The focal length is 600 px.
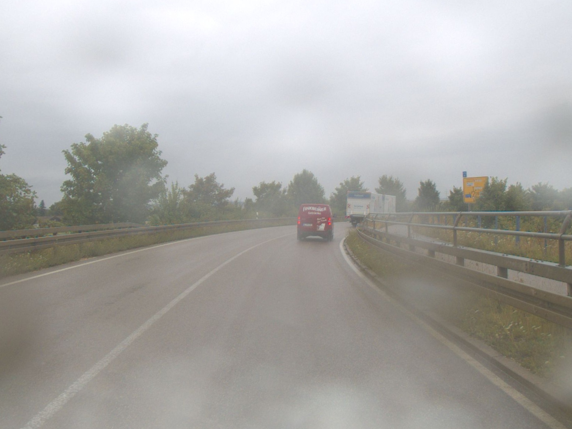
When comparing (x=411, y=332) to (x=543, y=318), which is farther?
(x=411, y=332)

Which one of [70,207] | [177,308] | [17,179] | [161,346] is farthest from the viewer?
[70,207]

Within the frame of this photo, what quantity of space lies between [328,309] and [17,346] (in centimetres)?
481

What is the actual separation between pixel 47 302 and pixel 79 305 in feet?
2.30

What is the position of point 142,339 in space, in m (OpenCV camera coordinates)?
(-1.69, 1.40, 7.01)

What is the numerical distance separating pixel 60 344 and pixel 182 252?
14.3 metres

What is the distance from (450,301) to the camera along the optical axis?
8343 mm

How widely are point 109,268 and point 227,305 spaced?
640 centimetres

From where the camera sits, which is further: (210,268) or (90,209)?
(90,209)

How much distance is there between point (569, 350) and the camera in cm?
584

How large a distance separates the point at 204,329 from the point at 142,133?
1078 inches

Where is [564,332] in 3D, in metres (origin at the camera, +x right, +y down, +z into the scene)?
(2.93, 1.19, 6.39)

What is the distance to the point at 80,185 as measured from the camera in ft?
107

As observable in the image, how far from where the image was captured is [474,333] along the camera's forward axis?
7.30m

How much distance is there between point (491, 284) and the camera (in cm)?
839

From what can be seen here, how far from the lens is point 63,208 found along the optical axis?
3126cm

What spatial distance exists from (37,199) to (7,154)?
1.85m

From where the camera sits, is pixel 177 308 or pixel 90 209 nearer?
pixel 177 308

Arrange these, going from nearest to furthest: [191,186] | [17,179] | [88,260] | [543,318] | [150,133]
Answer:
[543,318] < [88,260] < [17,179] < [150,133] < [191,186]

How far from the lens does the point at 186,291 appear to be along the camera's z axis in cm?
1124

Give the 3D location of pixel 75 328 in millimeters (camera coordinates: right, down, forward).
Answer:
(-2675, 1385, 7533)

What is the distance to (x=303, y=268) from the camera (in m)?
16.7

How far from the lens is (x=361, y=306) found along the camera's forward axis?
32.1 ft
